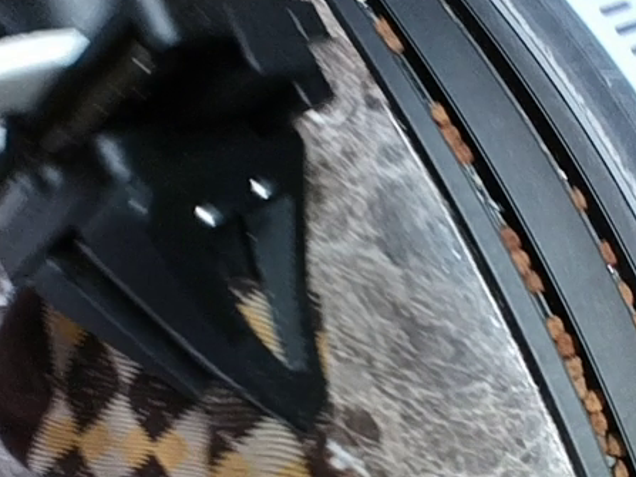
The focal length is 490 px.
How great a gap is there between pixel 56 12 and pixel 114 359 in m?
0.115

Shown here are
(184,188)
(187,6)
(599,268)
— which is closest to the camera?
(187,6)

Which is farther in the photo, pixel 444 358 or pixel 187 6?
pixel 444 358

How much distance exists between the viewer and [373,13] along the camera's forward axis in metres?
0.184

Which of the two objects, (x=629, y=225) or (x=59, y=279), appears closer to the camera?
(x=59, y=279)

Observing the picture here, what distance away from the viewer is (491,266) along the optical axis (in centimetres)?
15.0

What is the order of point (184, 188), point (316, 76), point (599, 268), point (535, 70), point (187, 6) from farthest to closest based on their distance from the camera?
point (535, 70)
point (599, 268)
point (316, 76)
point (184, 188)
point (187, 6)

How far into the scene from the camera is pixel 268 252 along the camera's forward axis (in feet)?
0.433

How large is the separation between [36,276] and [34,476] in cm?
10.5

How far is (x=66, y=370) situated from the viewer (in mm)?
160

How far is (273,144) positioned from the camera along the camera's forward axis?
0.413ft

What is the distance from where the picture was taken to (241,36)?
0.086 meters

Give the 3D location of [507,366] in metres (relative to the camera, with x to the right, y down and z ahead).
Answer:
(0.059, 0.040, 0.141)

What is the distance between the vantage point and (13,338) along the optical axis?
16.5 cm

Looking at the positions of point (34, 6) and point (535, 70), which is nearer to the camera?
point (34, 6)

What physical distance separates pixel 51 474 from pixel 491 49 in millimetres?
234

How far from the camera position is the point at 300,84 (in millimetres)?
116

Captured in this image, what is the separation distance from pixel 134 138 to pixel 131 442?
0.112 metres

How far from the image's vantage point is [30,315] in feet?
0.546

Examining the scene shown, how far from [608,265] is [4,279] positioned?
23.4 cm

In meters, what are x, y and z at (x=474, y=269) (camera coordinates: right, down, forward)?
(0.050, 0.010, 0.151)

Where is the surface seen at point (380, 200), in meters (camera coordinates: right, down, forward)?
(0.021, -0.013, 0.161)

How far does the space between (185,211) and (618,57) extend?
16.9cm
